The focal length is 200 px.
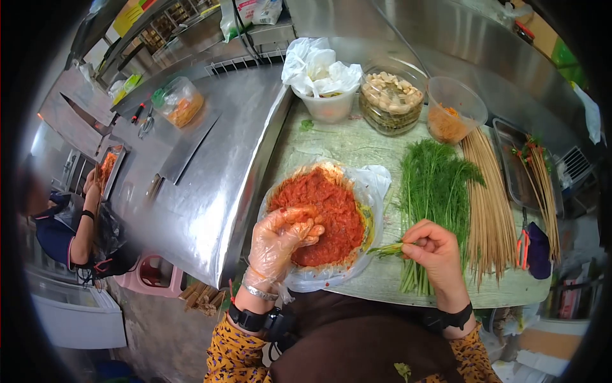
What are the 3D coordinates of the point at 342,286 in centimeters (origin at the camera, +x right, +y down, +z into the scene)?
(5.6, 17.3, 37.5)

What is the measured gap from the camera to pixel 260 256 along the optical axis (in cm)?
24.7

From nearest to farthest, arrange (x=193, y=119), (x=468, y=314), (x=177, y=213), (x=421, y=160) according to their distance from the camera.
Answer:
(x=468, y=314), (x=177, y=213), (x=421, y=160), (x=193, y=119)

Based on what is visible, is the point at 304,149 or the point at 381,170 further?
the point at 304,149

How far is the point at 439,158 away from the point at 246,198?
0.43 meters

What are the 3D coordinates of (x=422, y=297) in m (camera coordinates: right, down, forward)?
(0.227, 0.201, 0.334)

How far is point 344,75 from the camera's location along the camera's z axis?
0.39 meters

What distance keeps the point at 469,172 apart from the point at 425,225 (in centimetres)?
29.0

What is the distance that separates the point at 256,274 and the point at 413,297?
12.46 inches

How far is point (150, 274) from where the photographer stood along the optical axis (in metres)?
0.98

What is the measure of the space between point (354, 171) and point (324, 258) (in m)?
0.20

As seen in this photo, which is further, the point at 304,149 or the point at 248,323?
the point at 304,149

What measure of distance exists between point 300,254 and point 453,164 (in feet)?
1.39

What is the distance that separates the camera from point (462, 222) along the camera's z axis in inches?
14.02

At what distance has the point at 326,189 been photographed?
396 millimetres

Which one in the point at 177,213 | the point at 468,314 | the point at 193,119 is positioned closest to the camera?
the point at 468,314

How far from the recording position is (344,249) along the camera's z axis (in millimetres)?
340

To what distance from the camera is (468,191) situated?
14.91 inches

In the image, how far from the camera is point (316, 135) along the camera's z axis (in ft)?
1.63

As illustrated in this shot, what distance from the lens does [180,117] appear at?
1.419ft

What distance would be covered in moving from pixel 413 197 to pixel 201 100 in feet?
2.10

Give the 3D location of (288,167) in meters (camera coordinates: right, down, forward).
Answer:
(-0.067, -0.086, 0.477)
